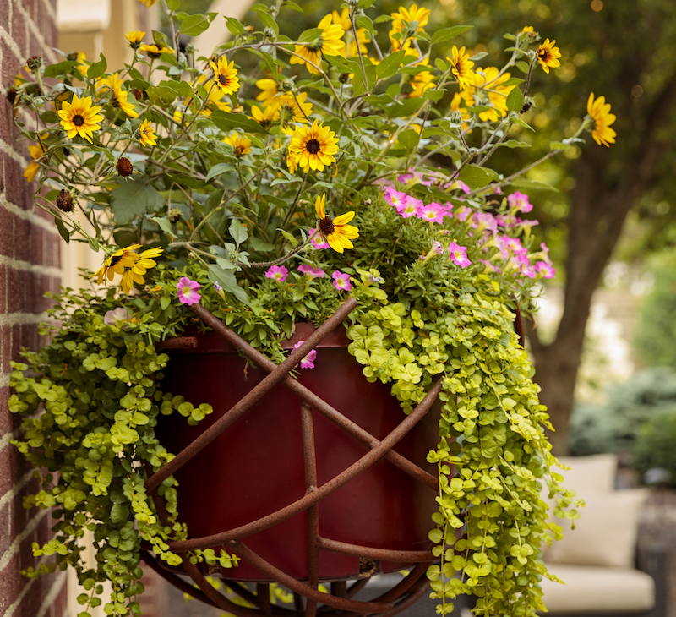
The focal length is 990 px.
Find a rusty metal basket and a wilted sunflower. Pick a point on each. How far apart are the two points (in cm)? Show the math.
Rusty metal basket: at (303, 504), depth: about 112.7 cm
Wilted sunflower: at (335, 227), depth: about 116.9 cm
Gap across the image: about 32.1 cm
Depth gap = 116.9 - 112.7 = 4.2 cm
Total distance = sqrt(gap across the image^2 + depth gap^2) = sqrt(32.1^2 + 4.2^2) = 32.4 cm
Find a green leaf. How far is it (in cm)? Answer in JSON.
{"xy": [236, 122], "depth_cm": 126.0}
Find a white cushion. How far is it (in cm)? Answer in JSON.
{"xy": [597, 590], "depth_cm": 437.5}
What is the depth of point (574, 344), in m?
4.614
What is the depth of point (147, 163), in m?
1.273
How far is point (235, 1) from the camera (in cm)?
286.7
